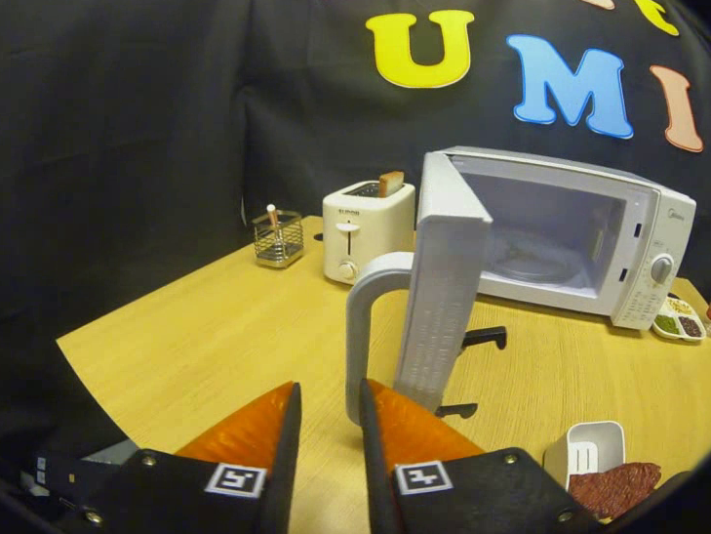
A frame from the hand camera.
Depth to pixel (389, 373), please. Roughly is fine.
13 inches
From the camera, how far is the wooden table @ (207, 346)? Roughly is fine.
15 inches
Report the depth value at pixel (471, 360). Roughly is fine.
14 inches
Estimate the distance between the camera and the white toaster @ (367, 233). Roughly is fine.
19 inches
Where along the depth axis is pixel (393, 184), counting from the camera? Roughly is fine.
21 inches
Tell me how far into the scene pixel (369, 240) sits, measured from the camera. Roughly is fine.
19 inches
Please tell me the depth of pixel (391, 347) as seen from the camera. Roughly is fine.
15 inches
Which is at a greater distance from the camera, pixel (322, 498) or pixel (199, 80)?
pixel (199, 80)
